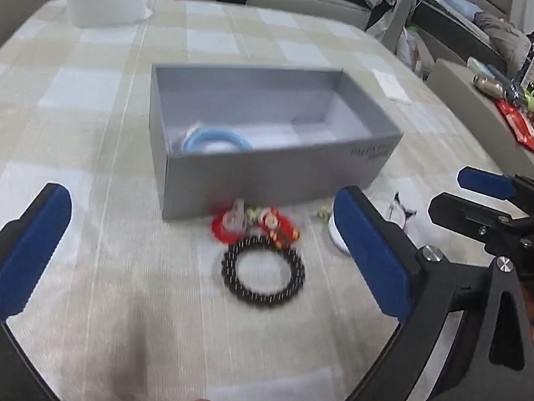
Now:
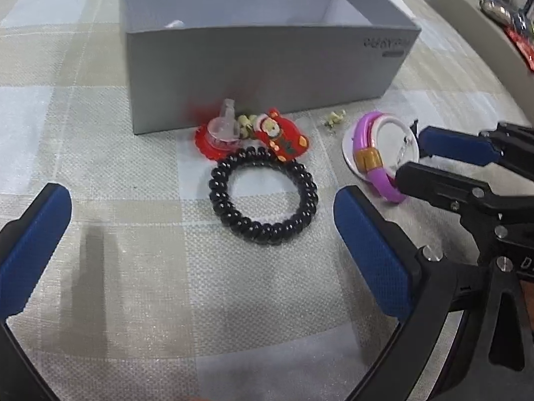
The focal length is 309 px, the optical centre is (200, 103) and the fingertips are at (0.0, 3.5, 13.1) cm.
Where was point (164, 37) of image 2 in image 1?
[195, 160]
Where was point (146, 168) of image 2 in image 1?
[172, 247]
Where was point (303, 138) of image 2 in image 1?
[296, 231]
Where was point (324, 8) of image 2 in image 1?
[324, 108]
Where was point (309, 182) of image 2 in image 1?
[299, 263]
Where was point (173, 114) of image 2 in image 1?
[196, 208]
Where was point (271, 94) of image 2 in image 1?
[273, 194]
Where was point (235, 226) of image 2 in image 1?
[240, 294]
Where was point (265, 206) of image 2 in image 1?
[264, 280]
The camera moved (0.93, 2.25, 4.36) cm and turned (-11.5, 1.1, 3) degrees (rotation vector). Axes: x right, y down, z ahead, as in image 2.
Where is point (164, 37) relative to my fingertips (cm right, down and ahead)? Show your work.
Match in image 1: (195, 160)
Lens distortion: small
With the camera's turn undone = (195, 160) rotated by (11.5, -1.1, -3) degrees = (191, 98)
Disparity in y = 98 − 37 = 61 px
Pixels from centre = 98 − 103 = -5 px
Depth = (focal length × move down − pixels from centre × move ahead) ÷ disparity = (309 × 2.25 − (-5) × 4.36) ÷ 61 = (695.25 − (-21.8)) ÷ 61 = 717.05 ÷ 61 = 11.8 cm
Right of the camera = (x − centre x) × depth ÷ focal length = (164 − 200) × 11.8 ÷ 309 = -1.4 cm
Down from the camera = (y − centre y) × depth ÷ focal length = (37 − 103) × 11.8 ÷ 309 = -2.5 cm
Offset = (right, down, depth) − fingertips = (-1.4, -2.5, 11.8) − (0.0, 3.5, 13.1) = (-1.4, -6.0, -1.3) cm
Between the fingers? no
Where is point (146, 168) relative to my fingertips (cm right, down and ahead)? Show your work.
Match in image 1: (172, 247)
Lens distortion: large, but it has little effect on this depth
With the camera's turn undone = (172, 247) rotated by (11.5, -1.1, -3) degrees = (174, 179)
Disparity in x = 174 − 146 = 28 px
Pixels from centre = 174 − 200 = -26 px
Depth = (focal length × move right − pixels from centre × move ahead) ÷ disparity = (309 × 0.93 − (-26) × 4.36) ÷ 28 = (287.37 − (-113.36)) ÷ 28 = 400.73 ÷ 28 = 14.3 cm
Right of the camera = (x − centre x) × depth ÷ focal length = (146 − 200) × 14.3 ÷ 309 = -2.5 cm
Down from the camera = (y − centre y) × depth ÷ focal length = (168 − 103) × 14.3 ÷ 309 = 3.0 cm
Offset = (right, down, depth) − fingertips = (-2.5, 3.0, 14.3) − (0.0, 3.5, 13.1) = (-2.5, -0.5, 1.2) cm
Between the fingers? maybe
